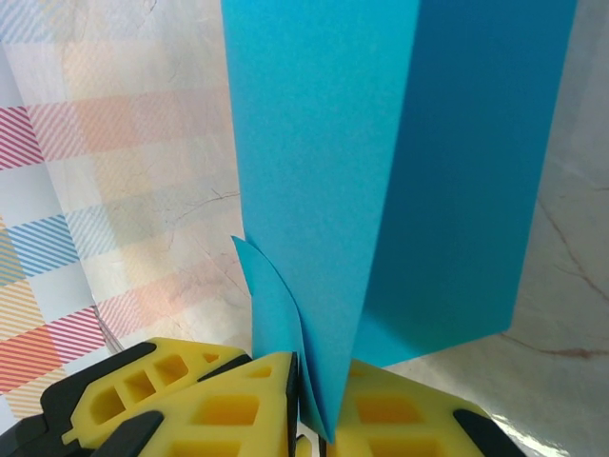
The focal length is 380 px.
> i need the depth for the surface at 446,276
Report lengths in cm. Digits only.
7.6
> Which lies at the greater depth: the surface at 225,89 or the surface at 445,383?
surface at 225,89
> how far behind the surface at 322,385, depth-wise, is the surface at 448,389 (cm)? Digits only.
2.5
> Camera-to-surface at 507,308 range (cm)? Digits only.
7.3
